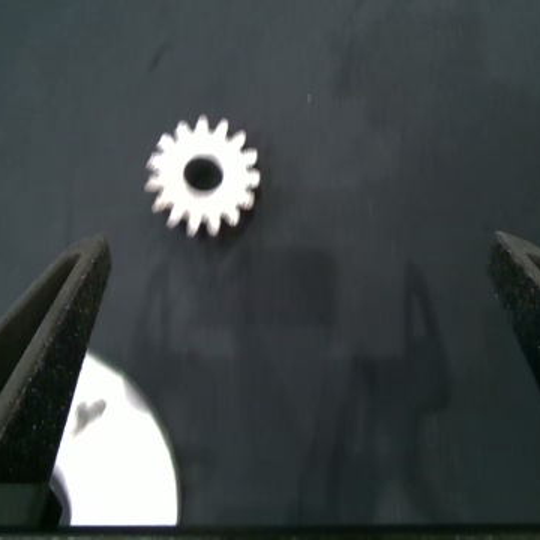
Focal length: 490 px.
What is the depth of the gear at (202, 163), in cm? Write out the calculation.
Actual span ≈ 3.9 cm
Opposite edges: (202, 116), (202, 222)
Span in the image = 222 - 116 = 106 px
Depth = focal length * actual span / span in the image = 490 * 3.9 / 106 = 18.0 cm
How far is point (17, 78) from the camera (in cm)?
20.8
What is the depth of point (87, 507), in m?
0.201
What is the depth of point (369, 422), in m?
0.202
